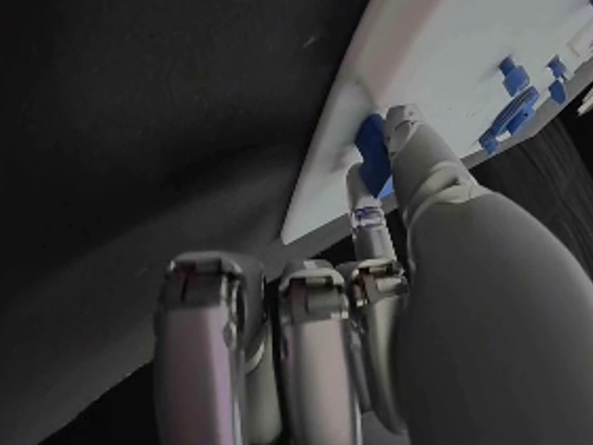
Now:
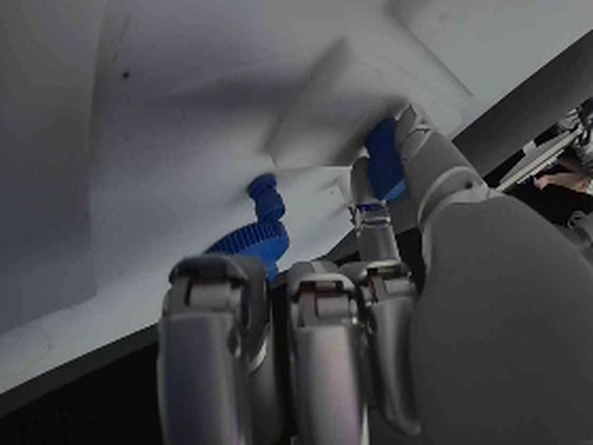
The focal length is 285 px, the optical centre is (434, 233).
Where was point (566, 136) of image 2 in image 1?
out of view
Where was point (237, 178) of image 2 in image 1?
[550, 55]
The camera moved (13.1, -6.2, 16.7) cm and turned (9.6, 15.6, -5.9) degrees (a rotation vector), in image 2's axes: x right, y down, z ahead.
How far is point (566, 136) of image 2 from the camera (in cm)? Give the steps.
In image 1: out of view, so can't triangulate
Estimated depth ~ 139.0 cm
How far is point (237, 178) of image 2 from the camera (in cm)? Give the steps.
In image 1: (550, 55)
Lens distortion: too large to triangulate
Estimated depth ~ 10.1 cm
